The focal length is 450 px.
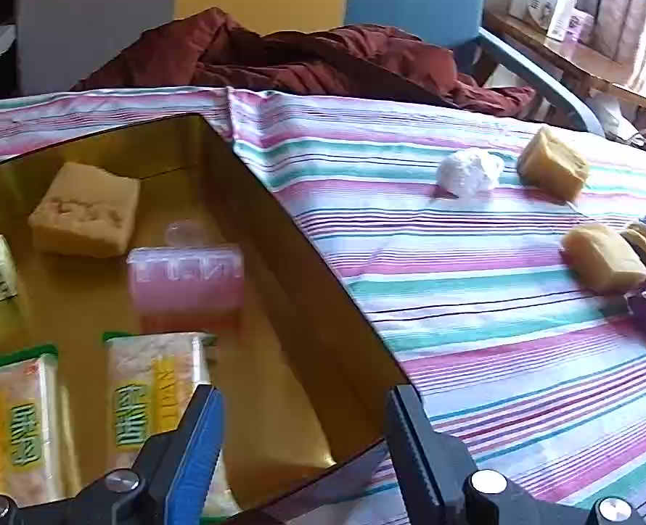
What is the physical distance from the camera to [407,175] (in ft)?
1.329

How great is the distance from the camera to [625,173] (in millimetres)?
554

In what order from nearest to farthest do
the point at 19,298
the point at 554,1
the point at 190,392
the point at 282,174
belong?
the point at 190,392 < the point at 19,298 < the point at 282,174 < the point at 554,1

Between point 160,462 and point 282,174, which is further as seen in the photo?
point 282,174

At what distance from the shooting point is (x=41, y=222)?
0.813 feet

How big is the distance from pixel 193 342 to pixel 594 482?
248 millimetres

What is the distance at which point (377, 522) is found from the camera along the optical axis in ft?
0.610

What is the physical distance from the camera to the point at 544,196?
1.448ft

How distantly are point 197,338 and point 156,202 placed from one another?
0.481ft

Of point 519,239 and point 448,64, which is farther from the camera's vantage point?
point 448,64

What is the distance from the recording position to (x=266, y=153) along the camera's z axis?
409 millimetres

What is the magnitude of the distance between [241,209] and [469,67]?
0.994 metres

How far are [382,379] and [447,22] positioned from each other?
103.9 cm

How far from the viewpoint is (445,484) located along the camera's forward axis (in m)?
0.077

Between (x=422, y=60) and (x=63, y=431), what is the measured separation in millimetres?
654

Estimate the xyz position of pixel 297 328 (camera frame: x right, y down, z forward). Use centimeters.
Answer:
(-1.5, 3.9, 25.9)

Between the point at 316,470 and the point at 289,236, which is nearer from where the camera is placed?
the point at 316,470

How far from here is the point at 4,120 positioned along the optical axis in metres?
0.389

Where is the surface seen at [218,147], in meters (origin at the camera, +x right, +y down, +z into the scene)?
(-0.073, -0.082, 0.302)

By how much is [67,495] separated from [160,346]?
0.288 ft

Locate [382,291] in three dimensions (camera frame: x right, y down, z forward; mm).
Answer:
(39, 19, 292)

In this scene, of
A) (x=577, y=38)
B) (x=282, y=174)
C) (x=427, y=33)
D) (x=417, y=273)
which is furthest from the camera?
(x=577, y=38)

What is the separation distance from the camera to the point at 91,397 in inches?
8.14
